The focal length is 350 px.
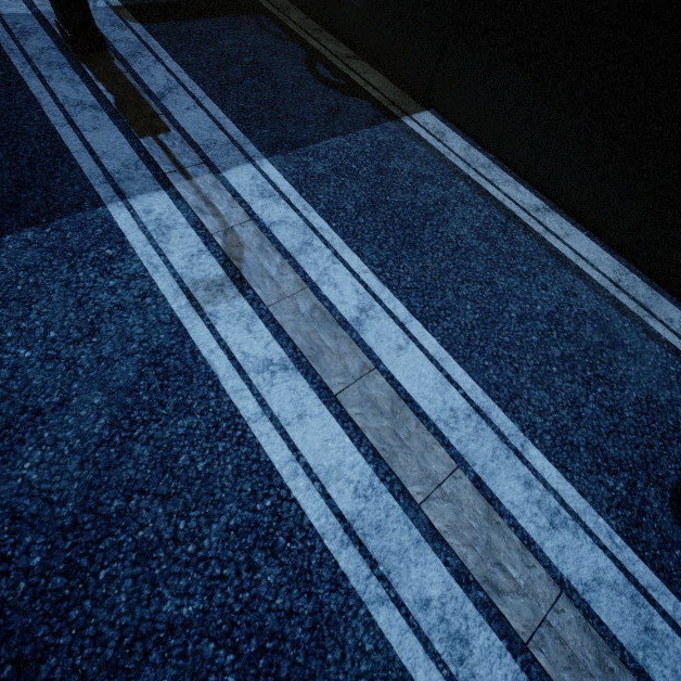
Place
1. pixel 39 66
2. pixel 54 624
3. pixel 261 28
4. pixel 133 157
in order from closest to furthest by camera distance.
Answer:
pixel 54 624 < pixel 133 157 < pixel 39 66 < pixel 261 28

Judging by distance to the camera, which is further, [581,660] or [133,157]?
[133,157]

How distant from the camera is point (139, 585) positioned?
2542 millimetres

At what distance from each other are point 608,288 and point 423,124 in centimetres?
418

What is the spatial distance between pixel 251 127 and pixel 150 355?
4.06 meters

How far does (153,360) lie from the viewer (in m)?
3.37

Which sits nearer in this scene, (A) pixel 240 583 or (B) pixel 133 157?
(A) pixel 240 583

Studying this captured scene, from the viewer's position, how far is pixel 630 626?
2936 millimetres

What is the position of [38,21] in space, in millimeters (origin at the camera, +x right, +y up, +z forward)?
(-5190, 5491, 5965)

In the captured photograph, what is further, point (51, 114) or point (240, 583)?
point (51, 114)

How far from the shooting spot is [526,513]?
326cm

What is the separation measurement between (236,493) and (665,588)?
391 cm

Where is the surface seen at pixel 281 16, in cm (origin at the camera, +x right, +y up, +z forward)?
(-128, 701, 751)

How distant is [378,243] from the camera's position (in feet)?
15.2

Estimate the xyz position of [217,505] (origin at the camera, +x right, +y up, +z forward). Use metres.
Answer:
(-1.02, -1.36, 2.87)

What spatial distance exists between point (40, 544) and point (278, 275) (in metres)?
3.11

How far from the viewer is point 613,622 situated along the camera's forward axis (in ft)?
9.65

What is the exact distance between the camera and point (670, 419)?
4023 mm

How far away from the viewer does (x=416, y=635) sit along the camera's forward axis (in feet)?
8.73

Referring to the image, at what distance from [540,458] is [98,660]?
3964 mm

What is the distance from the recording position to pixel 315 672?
8.08 feet

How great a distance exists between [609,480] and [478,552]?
5.54ft

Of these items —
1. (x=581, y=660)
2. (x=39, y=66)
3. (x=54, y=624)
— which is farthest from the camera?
(x=39, y=66)
